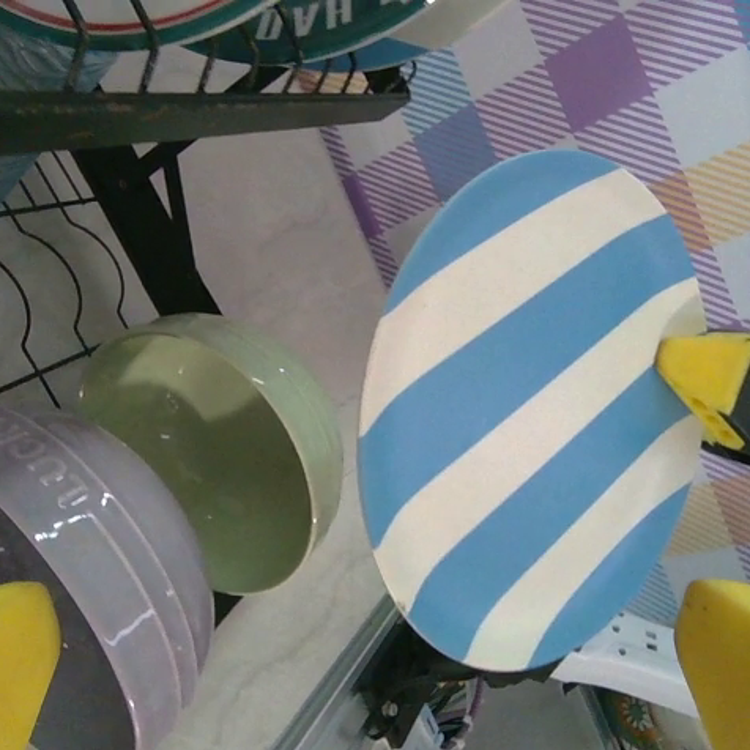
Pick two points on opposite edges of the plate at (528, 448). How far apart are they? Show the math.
Real size ≈ 19.3 cm
Edge pixels: (523, 669), (537, 153)
Size in pixels = sqrt((537 - 523)^2 + (669 - 153)^2) = 516 px
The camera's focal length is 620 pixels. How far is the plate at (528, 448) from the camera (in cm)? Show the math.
Distance = focal length * real size / size in pixels = 620 * 19.3 / 516 = 23.2 cm
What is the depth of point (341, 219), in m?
0.721
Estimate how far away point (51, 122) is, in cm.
12.2
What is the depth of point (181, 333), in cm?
28.5
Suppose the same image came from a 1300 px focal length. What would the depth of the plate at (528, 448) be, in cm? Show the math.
Distance = focal length * real size / size in pixels = 1300 * 19.3 / 516 = 48.6 cm
